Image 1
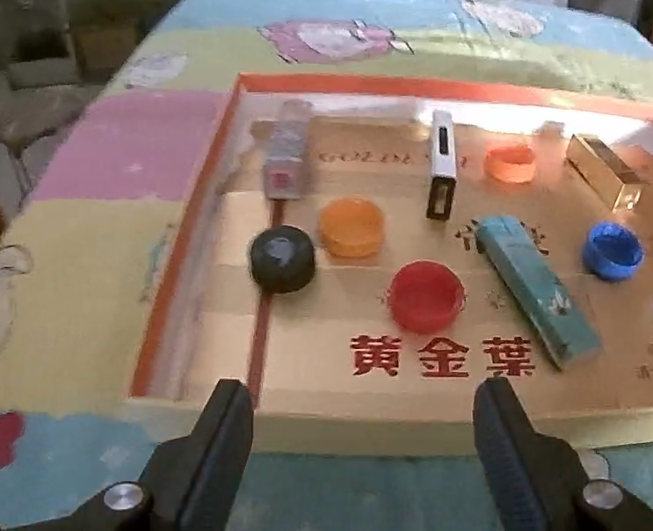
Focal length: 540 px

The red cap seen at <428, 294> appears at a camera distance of 22.4cm.
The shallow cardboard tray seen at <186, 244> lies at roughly 22.9cm from the camera.
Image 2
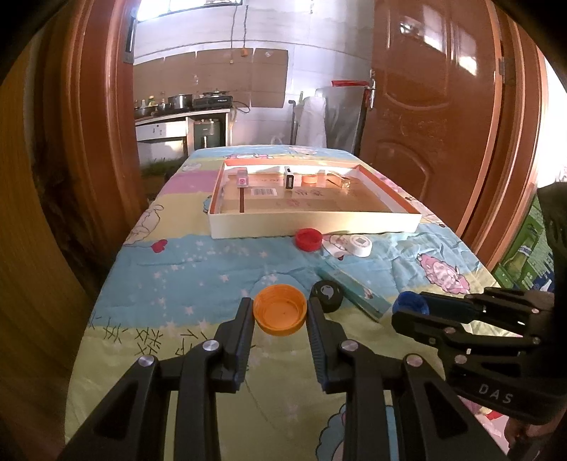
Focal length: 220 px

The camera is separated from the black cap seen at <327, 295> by 18.1cm.
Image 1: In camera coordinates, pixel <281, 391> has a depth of 20.3cm.
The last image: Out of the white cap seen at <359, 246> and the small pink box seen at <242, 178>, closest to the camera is the white cap.
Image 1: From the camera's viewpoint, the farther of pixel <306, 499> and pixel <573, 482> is pixel <306, 499>.
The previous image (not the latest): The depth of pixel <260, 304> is 23.0cm.
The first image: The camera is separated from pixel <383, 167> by 29.7cm.
